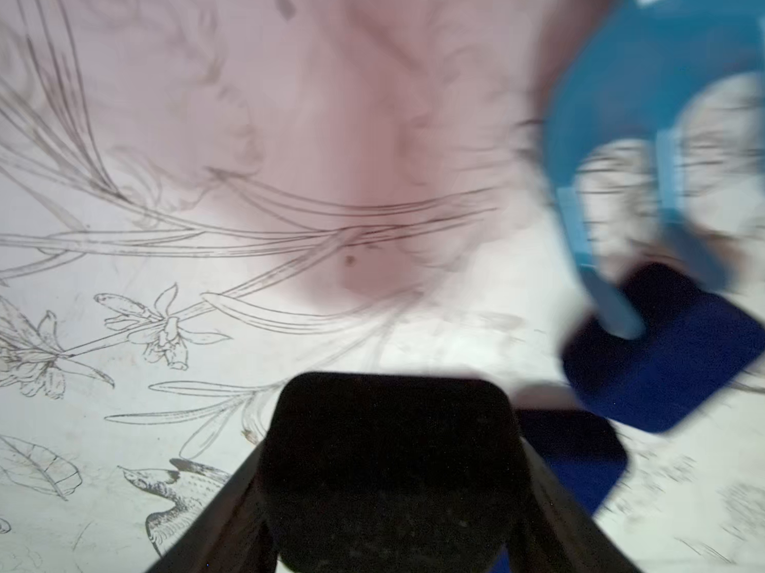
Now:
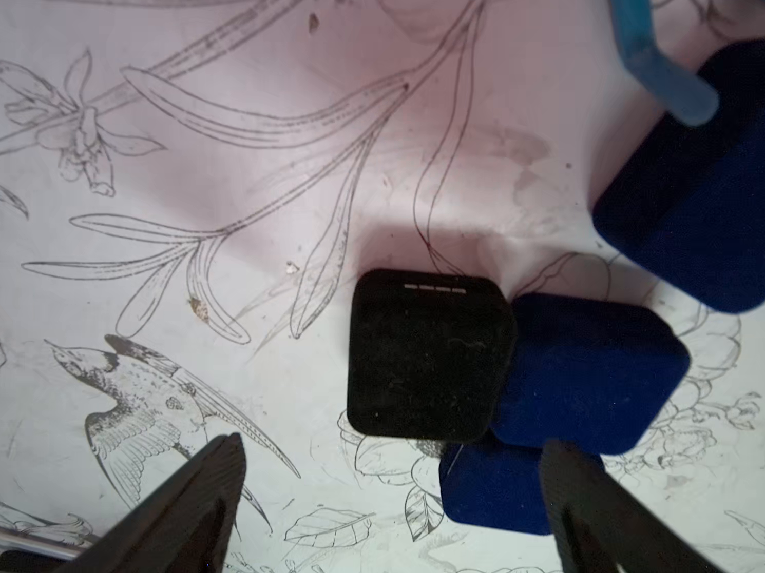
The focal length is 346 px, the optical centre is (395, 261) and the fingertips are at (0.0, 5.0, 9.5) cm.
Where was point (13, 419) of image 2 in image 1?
[82, 523]
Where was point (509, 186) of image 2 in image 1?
[495, 345]
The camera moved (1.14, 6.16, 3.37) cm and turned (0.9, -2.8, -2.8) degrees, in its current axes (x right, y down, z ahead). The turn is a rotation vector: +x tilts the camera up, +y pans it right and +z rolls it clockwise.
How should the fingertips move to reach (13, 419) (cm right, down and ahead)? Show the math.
Match in image 1: (82, 523)
Lens distortion: small, but non-square pixels can throw off triangulation
Estimated depth ≈ 16.9 cm
Right of the camera ≈ -18.7 cm
Down from the camera ≈ 7.3 cm
From the fingertips = (right, down, depth) - fingertips = (-18.7, 7.3, 16.9) - (0.0, 5.0, 9.5) = (-18.7, 2.3, 7.4) cm
Between the fingers? no
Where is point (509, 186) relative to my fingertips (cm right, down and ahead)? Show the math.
Match in image 1: (495, 345)
Lens distortion: small
Without the rotation = (495, 345) rotated by (-0.9, 2.8, 2.8) degrees = (510, 357)
Shift in y = 357 - 186 = 171 px
Pixels from centre = 357 - 261 = 96 px
Depth = (focal length * move down - pixels from centre * move ahead) / shift = (346 * 6.16 - 96 * 3.37) / 171 = (2131.36 - 323.52) / 171 = 1807.84 / 171 = 10.6 cm
Right of the camera ≈ 3.5 cm
Down from the camera ≈ -2.1 cm
From the fingertips = (right, down, depth) - fingertips = (3.5, -2.1, 10.6) - (0.0, 5.0, 9.5) = (3.5, -7.1, 1.1) cm
Between the fingers? no
